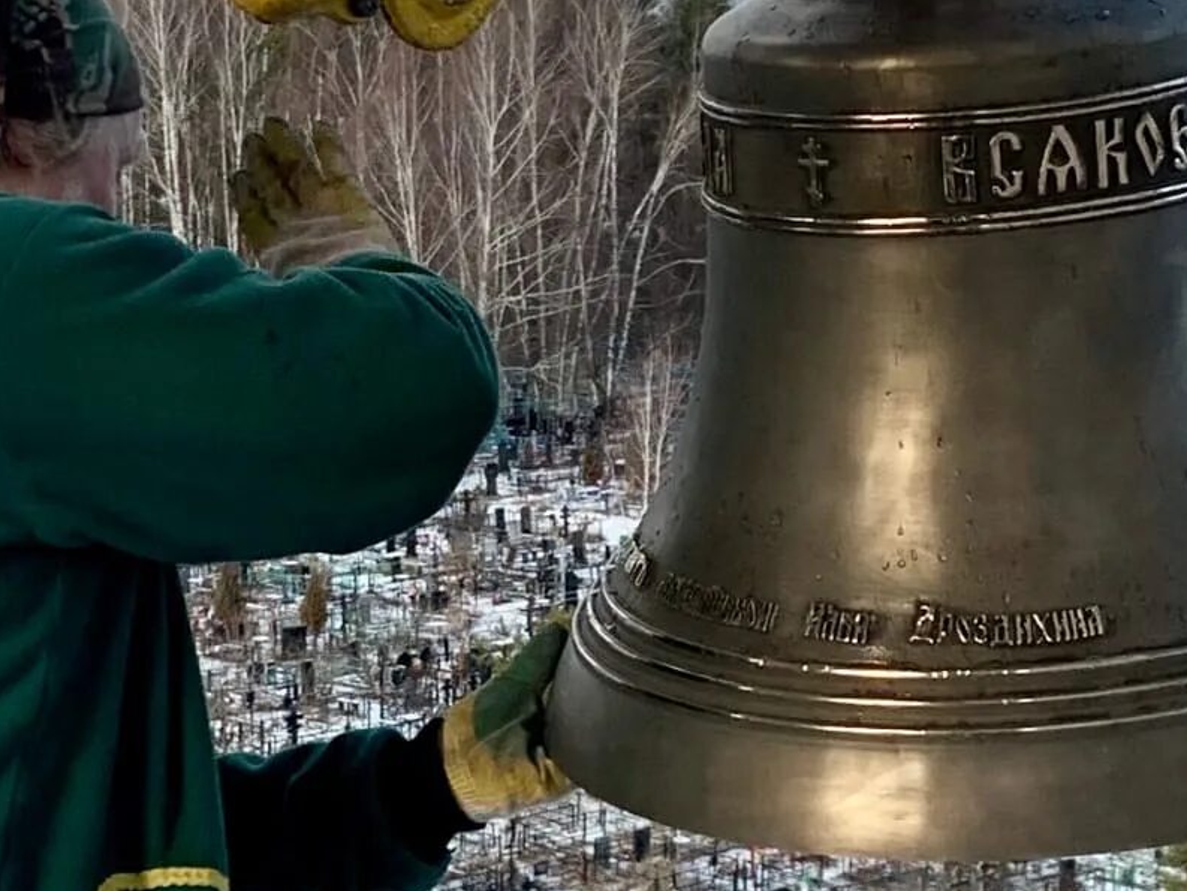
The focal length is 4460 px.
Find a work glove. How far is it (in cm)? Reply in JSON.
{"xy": [508, 731], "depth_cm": 284.3}
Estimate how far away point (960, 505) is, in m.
2.399
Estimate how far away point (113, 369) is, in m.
2.600
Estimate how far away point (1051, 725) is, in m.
2.332
